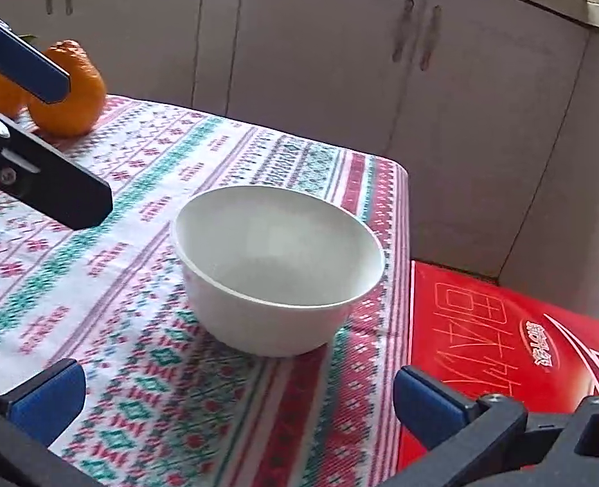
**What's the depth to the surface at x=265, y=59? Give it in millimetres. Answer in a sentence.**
Along the camera's viewing axis, the surface at x=265, y=59 is 996 millimeters out.

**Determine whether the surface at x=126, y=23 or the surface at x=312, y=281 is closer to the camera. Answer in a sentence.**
Between the surface at x=312, y=281 and the surface at x=126, y=23, the nearer to the camera turns out to be the surface at x=312, y=281.

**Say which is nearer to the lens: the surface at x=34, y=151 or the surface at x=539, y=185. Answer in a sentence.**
Of the surface at x=539, y=185 and the surface at x=34, y=151, the one nearer the lens is the surface at x=34, y=151.

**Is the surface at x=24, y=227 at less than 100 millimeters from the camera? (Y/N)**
N

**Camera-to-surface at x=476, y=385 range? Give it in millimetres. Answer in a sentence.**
From the lens, the surface at x=476, y=385 is about 270 millimeters away.

